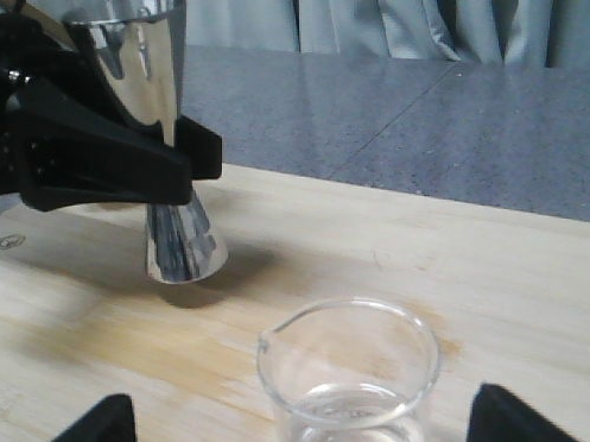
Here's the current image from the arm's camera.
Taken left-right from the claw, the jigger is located 6.3 cm to the left.
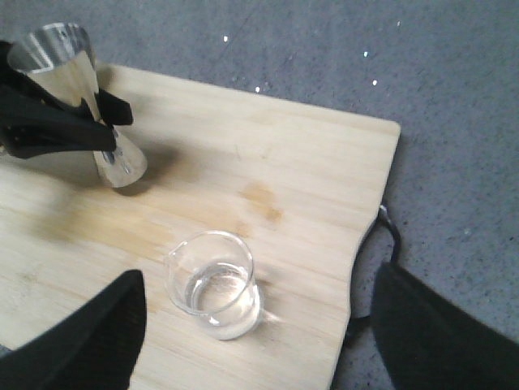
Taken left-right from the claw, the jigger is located 12.6 cm to the left.
